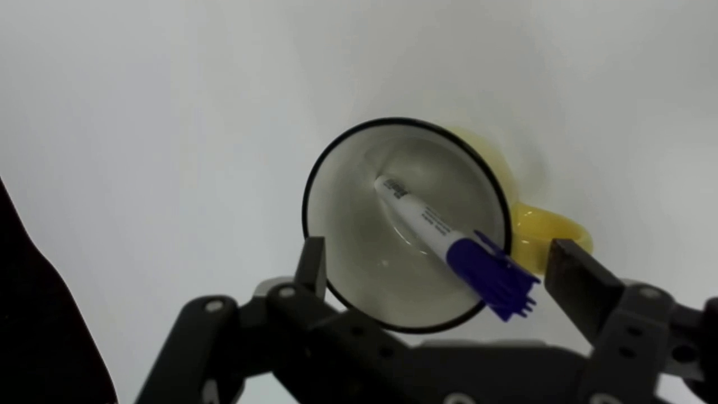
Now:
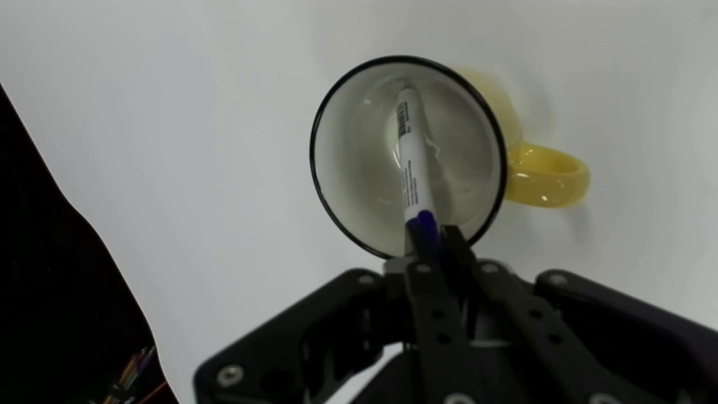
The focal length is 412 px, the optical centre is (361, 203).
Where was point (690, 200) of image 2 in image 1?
[689, 268]
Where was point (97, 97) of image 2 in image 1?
[78, 140]
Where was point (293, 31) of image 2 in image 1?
[287, 84]
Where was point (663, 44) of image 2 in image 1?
[656, 114]
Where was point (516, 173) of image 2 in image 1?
[517, 237]
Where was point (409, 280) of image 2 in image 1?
on the gripper
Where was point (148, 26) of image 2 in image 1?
[138, 71]
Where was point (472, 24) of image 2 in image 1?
[468, 86]
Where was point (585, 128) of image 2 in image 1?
[582, 192]
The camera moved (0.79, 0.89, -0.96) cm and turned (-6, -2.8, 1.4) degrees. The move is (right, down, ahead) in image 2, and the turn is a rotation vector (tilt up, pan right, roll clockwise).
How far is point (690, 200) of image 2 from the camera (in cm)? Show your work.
Match in image 1: (689, 268)
Lens distortion: small
Corrected for the turn = (689, 268) rotated by (6, 2.8, -1.4) degrees = (721, 218)
Parallax in x = 721 - 690 = 31 px
Pixels from centre = 721 - 361 = 360 px
Depth = (focal length × move right - pixels from centre × move ahead) / parallax = (412 × 0.79 - 360 × (-0.96)) / 31 = (325.48 - (-345.6)) / 31 = 671.08 / 31 = 21.6 cm
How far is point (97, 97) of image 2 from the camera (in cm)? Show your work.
Match in image 1: (78, 140)
Lens distortion: small
Corrected for the turn = (78, 140) rotated by (6, 2.8, -1.4) degrees = (99, 104)
Parallax in y = 104 - 97 = 7 px, too small to triangulate
Depth ≈ 41.6 cm
